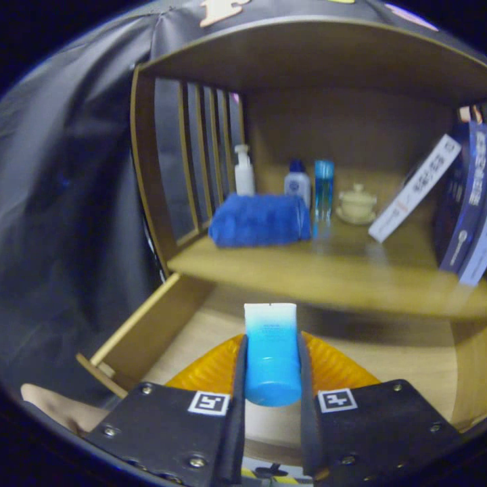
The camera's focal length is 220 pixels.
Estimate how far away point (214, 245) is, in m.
0.37
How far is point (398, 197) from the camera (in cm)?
31.1
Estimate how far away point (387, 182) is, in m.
0.44
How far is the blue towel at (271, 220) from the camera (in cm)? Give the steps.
True size ≈ 15.6 cm
Opposite edges: (212, 220), (309, 220)
Apparent size = 309 - 212 = 97 px
Depth = focal length × true size / apparent size = 220 × 15.6 / 97 = 35.4 cm
